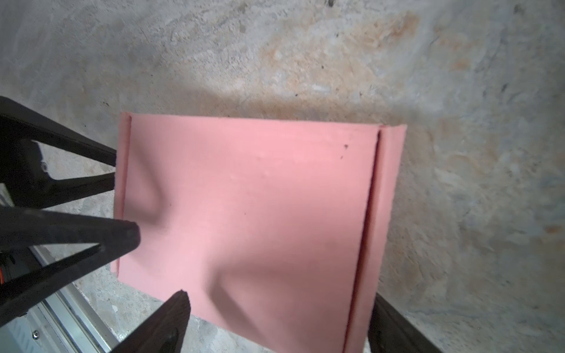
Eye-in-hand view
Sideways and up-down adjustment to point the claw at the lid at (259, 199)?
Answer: 0.2 inches left, then 1.6 inches up
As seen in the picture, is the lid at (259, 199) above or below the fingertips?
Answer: above
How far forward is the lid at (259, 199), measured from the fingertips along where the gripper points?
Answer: about 0.8 inches
